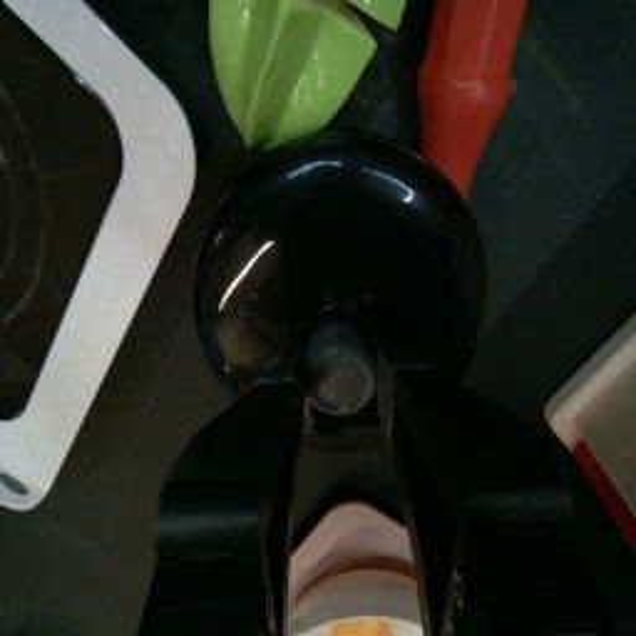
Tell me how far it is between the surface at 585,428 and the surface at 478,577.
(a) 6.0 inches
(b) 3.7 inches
a
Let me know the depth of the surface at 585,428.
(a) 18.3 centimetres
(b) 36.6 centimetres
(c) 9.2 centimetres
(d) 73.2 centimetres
a
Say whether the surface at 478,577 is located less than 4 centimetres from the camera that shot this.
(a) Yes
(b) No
b
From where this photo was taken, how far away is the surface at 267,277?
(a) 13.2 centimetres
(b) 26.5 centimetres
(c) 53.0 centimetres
a
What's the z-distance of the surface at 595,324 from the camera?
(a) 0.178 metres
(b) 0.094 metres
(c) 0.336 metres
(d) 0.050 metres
a
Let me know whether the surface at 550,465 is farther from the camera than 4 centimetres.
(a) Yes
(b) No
a
